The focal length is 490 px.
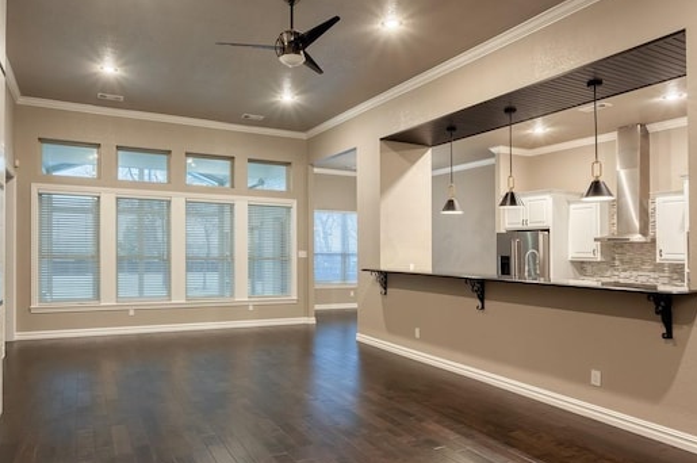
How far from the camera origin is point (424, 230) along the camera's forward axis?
681 centimetres

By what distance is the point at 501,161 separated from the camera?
364 inches

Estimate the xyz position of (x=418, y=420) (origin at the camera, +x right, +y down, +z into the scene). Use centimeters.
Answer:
(52, 141, 365)

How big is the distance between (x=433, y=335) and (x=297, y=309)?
346 centimetres

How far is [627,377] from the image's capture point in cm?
362

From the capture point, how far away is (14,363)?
5184 mm

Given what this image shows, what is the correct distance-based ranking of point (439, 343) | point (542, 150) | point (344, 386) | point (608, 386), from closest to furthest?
point (608, 386) < point (344, 386) < point (439, 343) < point (542, 150)

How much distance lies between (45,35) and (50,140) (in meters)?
2.67

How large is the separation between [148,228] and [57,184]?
1.38 metres

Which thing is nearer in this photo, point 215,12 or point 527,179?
point 215,12

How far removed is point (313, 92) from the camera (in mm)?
6243

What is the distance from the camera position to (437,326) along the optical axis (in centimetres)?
551

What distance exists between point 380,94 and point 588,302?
361 cm

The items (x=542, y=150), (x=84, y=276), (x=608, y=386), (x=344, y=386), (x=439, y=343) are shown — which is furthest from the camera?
(x=542, y=150)

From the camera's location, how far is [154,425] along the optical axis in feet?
11.3

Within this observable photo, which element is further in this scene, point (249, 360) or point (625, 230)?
point (625, 230)

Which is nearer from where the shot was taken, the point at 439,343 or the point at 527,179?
the point at 439,343

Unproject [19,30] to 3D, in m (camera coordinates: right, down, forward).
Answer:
(-3.06, -1.87, 4.39)

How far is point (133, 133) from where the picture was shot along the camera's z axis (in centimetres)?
723

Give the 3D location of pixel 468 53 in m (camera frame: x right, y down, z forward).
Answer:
(1.19, -1.77, 4.93)

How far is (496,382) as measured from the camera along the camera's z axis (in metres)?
4.69

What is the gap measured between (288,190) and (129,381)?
4625 mm

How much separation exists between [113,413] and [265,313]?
454 centimetres
